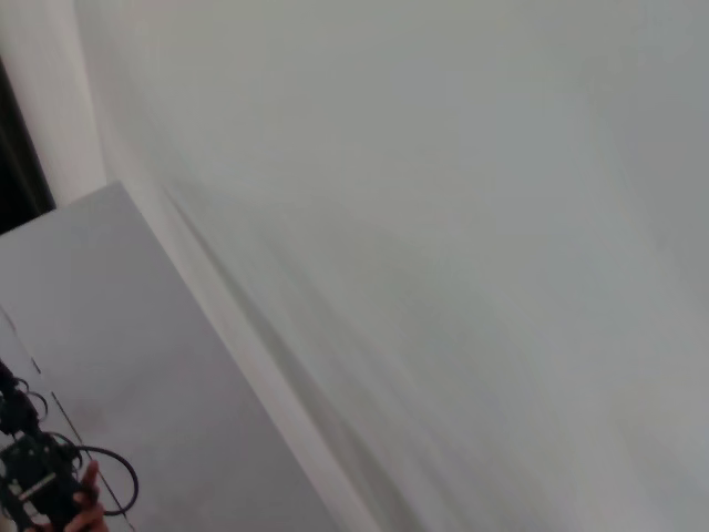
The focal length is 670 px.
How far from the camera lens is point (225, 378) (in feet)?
4.650

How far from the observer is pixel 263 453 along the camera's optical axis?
1407mm

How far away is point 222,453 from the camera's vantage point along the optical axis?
1.395 metres

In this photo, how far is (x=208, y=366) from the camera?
141.5 cm

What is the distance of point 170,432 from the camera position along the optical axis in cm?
138.1

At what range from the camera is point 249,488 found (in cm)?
139.3

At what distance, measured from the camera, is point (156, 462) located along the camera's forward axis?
1.367m

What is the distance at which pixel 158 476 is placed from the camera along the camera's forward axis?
136.4cm

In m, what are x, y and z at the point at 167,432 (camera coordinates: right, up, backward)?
(-0.397, -0.338, -1.381)

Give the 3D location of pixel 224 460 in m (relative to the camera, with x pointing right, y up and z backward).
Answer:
(-0.284, -0.399, -1.393)

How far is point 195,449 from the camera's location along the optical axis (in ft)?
4.549
